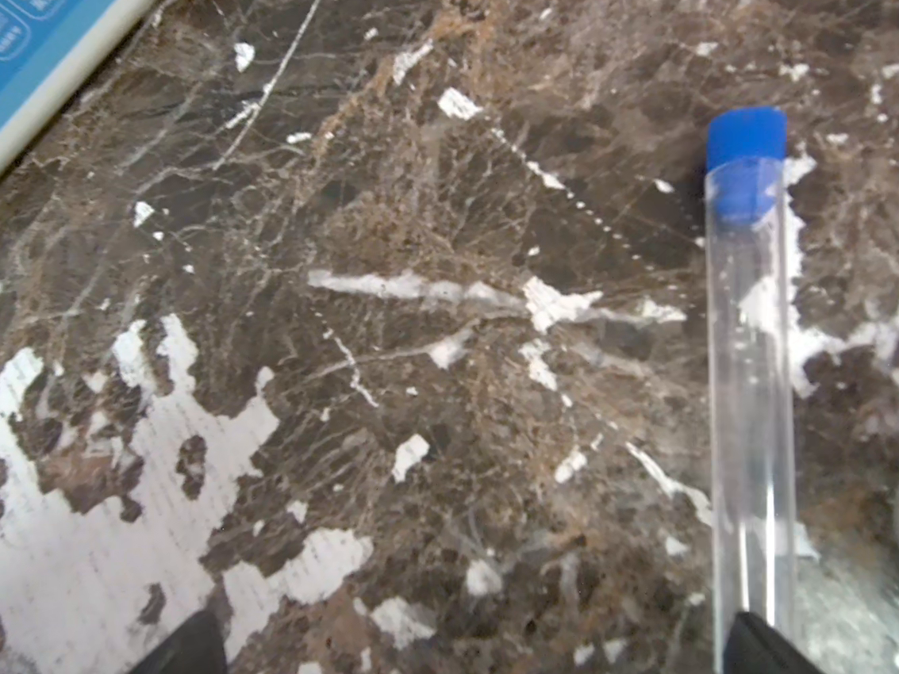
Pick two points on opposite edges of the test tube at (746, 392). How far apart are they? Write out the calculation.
Physical size: about 1.7 cm
Opposite edges: (711, 393), (792, 391)
Size in the image = sqrt((792 - 711)^2 + (393 - 391)^2) = 81 px
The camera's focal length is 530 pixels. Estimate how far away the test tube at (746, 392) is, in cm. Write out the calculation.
Depth = focal length * physical size / size in the image = 530 * 1.7 / 81 = 11.1 cm
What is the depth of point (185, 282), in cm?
14.8
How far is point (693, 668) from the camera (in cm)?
11.0
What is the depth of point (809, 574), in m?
0.109
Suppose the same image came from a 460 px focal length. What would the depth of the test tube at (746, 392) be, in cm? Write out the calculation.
Depth = focal length * physical size / size in the image = 460 * 1.7 / 81 = 9.7 cm
